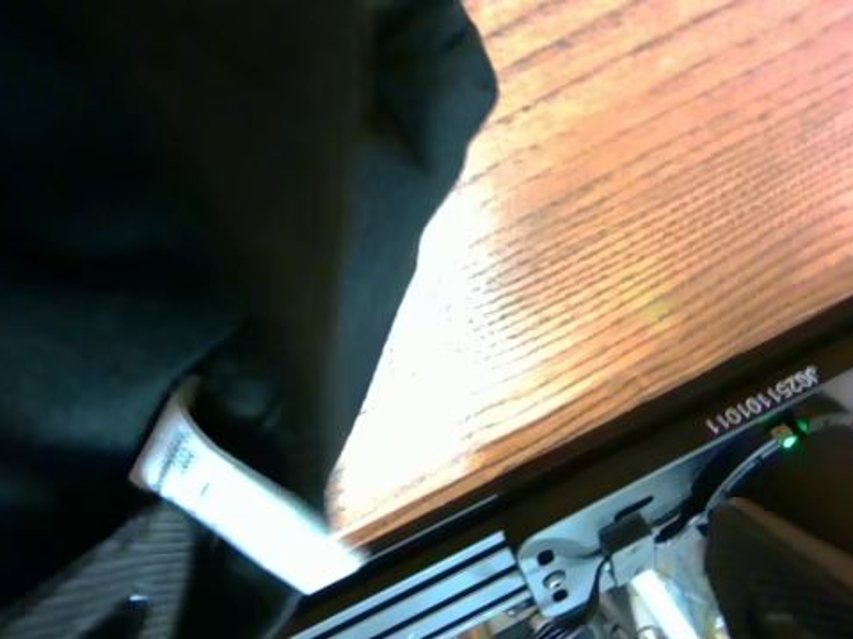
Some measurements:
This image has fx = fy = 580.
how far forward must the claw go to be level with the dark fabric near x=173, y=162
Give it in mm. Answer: The dark fabric near x=173, y=162: 39 mm.
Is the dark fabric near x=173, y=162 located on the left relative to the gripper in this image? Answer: Yes.
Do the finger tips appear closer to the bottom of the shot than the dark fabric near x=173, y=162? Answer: Yes.
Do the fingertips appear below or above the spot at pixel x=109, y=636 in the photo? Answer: The fingertips appear above the spot at pixel x=109, y=636 in the photo.
